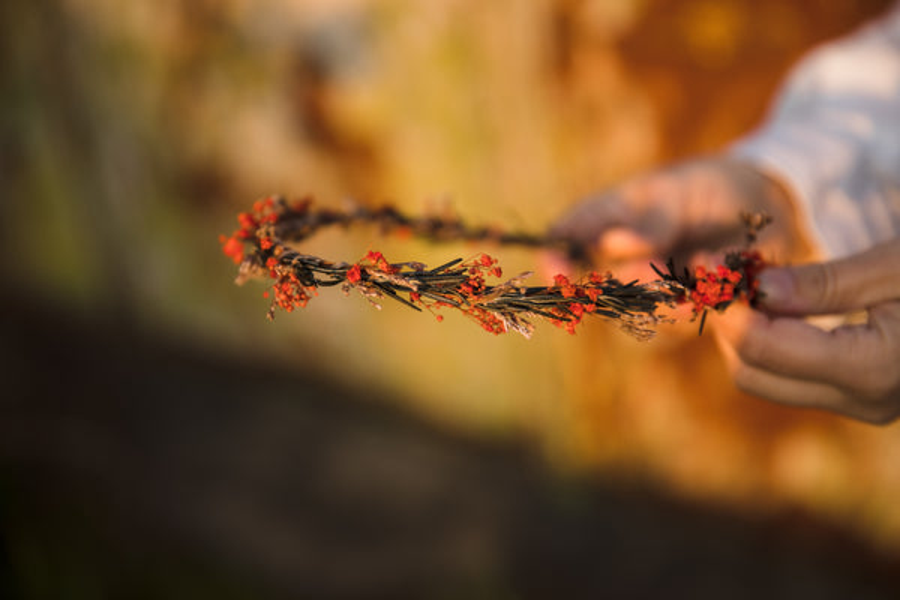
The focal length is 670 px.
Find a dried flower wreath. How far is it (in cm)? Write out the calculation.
Position in the image: (471, 273)
Endpoints: (224, 246), (750, 300)
Size in the image = sqrt((750 - 224)^2 + (300 - 246)^2) = 529 px
Real size: about 18.0 cm
Distance = focal length * real size / size in the image = 670 * 18.0 / 529 = 22.8 cm
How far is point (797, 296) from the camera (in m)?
0.27
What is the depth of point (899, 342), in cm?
26.2
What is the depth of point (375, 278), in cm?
21.7
